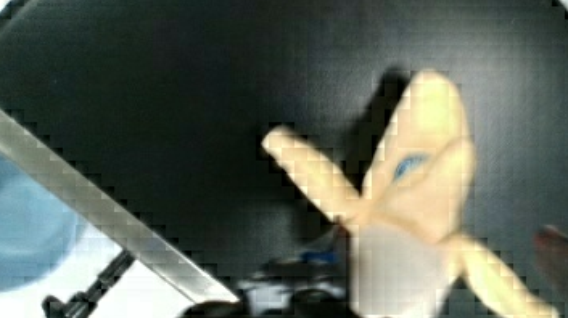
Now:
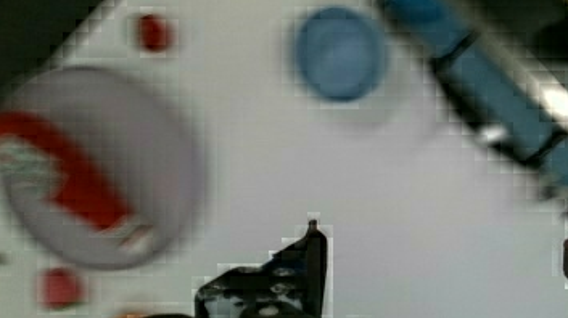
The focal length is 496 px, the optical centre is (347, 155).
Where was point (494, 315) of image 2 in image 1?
out of view
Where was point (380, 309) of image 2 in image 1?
out of view
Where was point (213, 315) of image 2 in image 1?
on the gripper
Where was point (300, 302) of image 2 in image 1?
on the gripper
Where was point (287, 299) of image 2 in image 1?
on the gripper
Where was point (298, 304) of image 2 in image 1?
on the gripper
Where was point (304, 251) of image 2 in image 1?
on the gripper
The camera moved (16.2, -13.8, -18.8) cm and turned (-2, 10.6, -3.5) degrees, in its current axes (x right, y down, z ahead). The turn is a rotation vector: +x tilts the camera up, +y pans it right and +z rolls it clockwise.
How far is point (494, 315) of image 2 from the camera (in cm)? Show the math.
Match in image 1: out of view, so can't triangulate
Estimated depth ≈ 56.3 cm
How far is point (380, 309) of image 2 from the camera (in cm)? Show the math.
Match in image 1: out of view, so can't triangulate
Estimated depth ≈ 56.3 cm
